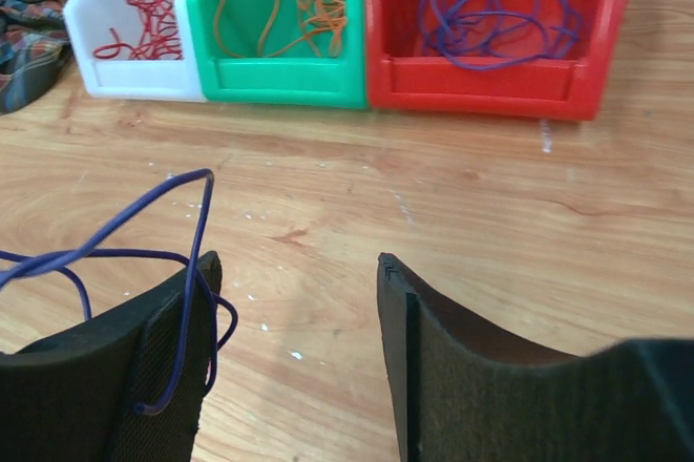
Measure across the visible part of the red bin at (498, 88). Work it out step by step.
Actual span ≈ 11.8 cm
Edges: (366, 39), (615, 39)
Span in pixels = 615 - 366 = 249 px
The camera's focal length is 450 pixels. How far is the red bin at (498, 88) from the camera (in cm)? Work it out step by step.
Depth = focal length · actual span / span in pixels = 450 · 11.8 / 249 = 21.3 cm
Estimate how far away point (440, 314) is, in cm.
9.3
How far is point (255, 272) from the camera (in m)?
0.279
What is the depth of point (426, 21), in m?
0.308
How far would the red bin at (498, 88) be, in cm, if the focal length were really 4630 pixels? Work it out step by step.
Depth = focal length · actual span / span in pixels = 4630 · 11.8 / 249 = 219.4 cm
